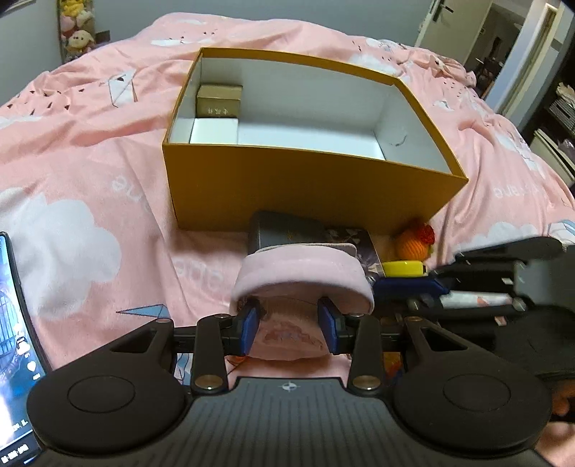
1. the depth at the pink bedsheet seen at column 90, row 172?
0.183 m
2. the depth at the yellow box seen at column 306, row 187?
0.230 m
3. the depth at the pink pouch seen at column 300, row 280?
0.126 m
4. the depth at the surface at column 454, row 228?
0.297 m
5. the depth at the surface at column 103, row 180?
0.187 m
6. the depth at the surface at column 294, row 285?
0.129 m
